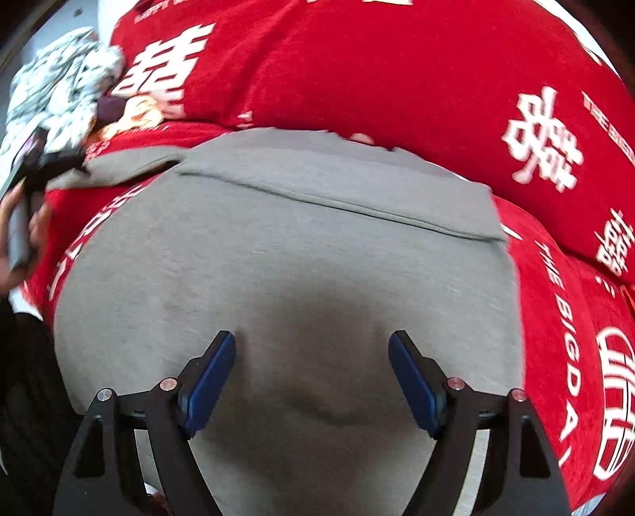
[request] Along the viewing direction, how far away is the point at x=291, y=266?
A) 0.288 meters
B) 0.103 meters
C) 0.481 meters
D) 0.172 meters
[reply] D)
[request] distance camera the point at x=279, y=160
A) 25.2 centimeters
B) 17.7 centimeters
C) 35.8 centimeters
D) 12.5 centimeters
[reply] A)
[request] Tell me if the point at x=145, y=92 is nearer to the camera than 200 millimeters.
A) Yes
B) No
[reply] B)
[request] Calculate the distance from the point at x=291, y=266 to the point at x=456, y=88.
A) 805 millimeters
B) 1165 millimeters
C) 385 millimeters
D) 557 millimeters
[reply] C)
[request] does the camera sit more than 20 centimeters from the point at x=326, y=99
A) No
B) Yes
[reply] B)
